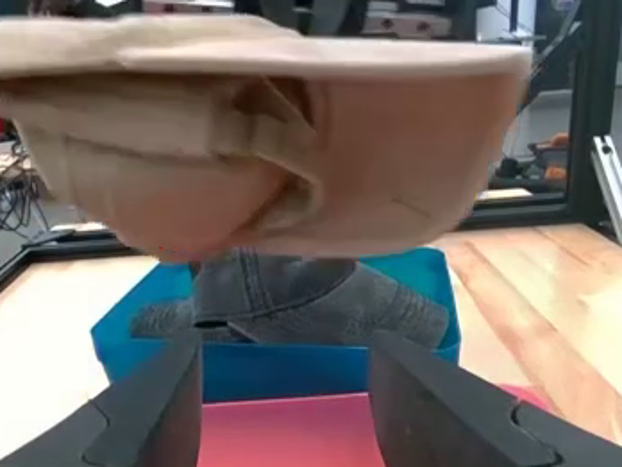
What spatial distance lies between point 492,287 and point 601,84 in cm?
30.4

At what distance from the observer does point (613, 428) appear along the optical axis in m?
0.393

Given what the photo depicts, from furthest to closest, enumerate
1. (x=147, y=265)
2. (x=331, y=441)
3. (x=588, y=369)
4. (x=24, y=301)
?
1. (x=147, y=265)
2. (x=24, y=301)
3. (x=588, y=369)
4. (x=331, y=441)

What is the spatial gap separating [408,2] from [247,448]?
0.864 ft

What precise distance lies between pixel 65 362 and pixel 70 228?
40.0 centimetres

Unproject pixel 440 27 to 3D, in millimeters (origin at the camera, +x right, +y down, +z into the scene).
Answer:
(70, -114, 337)

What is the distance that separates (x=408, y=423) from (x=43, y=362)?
50.1cm

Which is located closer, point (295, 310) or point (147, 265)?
point (295, 310)

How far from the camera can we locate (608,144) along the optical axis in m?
0.748

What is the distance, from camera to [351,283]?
16.35 inches

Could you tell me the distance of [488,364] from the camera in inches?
18.61

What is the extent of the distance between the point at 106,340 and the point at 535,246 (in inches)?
20.48

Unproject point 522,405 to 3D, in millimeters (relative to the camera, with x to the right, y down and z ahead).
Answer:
(27, 22, 77)

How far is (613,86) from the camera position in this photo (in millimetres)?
738

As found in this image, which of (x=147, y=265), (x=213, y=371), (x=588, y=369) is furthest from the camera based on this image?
(x=147, y=265)

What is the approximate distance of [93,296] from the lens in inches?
25.52

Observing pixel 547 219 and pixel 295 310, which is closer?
pixel 295 310

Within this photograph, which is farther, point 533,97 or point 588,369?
point 533,97

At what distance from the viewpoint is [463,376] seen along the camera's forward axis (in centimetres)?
8.6

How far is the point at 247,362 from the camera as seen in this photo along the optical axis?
0.379 metres

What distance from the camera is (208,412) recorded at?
0.314 m

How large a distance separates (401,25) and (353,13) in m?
0.039

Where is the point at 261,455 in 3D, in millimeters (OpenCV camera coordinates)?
(-28, 126, 323)
